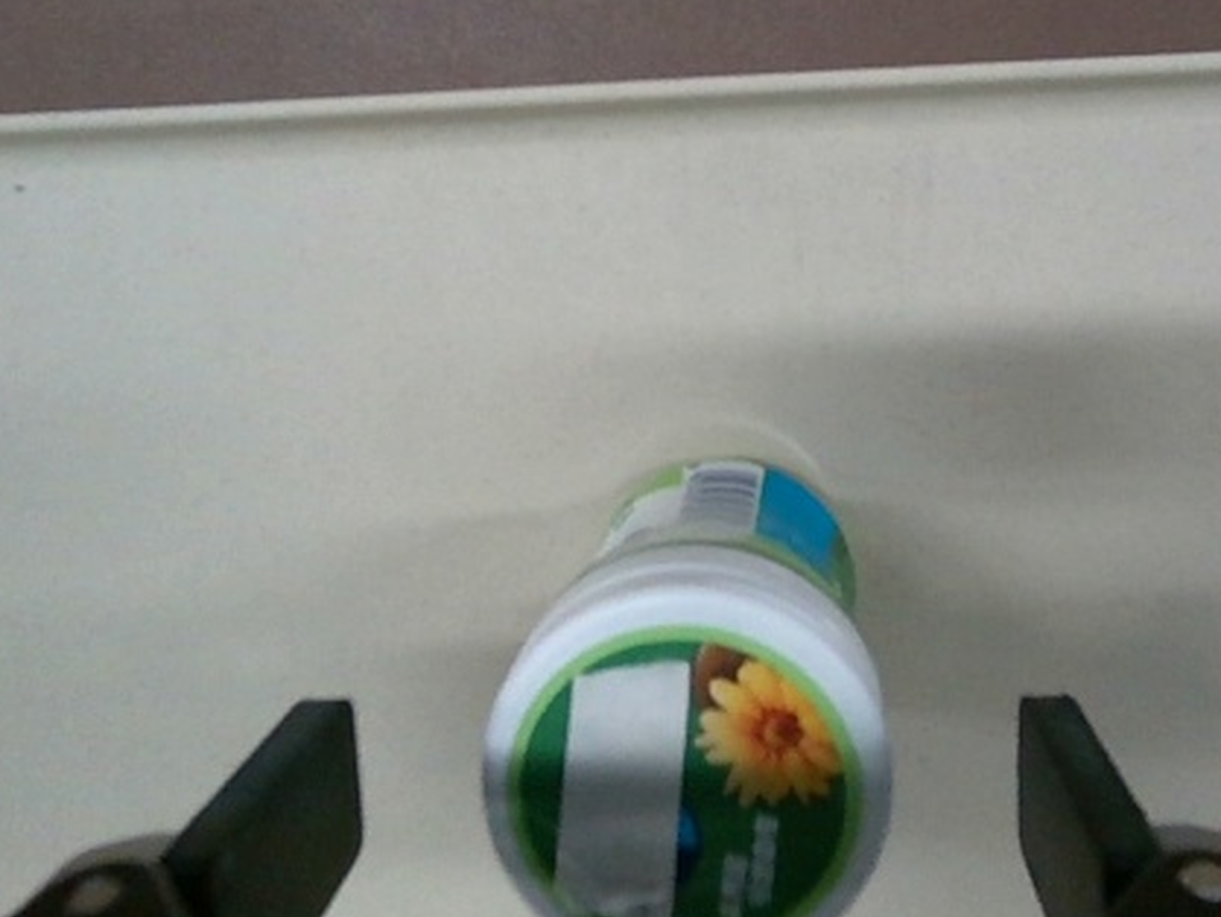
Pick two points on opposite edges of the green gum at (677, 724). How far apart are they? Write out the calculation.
Actual size ≈ 5.3 cm
Endpoints: (482, 760), (879, 688)
Apparent size = √((879 − 482)² + (760 − 688)²) = 403 px
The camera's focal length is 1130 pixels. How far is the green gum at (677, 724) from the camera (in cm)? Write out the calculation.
Depth = focal length × actual size / apparent size = 1130 × 5.3 / 403 = 14.9 cm
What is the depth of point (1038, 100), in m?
0.217
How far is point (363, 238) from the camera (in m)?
0.224
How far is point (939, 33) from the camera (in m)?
0.218
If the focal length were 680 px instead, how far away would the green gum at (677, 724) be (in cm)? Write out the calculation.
Depth = focal length × actual size / apparent size = 680 × 5.3 / 403 = 8.9 cm
